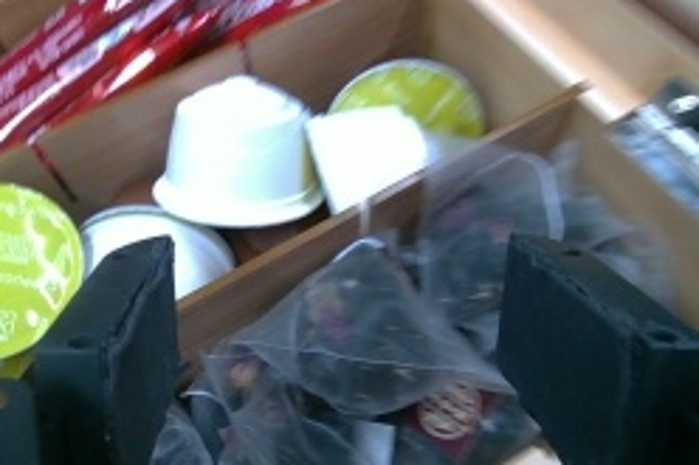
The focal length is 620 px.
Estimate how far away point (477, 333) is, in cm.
15.0
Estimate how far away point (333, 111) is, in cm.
19.3
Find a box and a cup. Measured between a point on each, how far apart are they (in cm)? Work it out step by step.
Box: at (491, 4), depth ≈ 18.5 cm
Cup: at (240, 176), depth ≈ 17.1 cm
Offset across the image ≈ 9.2 cm
Depth offset = 18.5 − 17.1 = 1.4 cm
Total distance = √(offset across the image² + depth offset²) = √(9.2² + 1.4²) = 9.3 cm
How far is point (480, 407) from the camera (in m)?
0.14
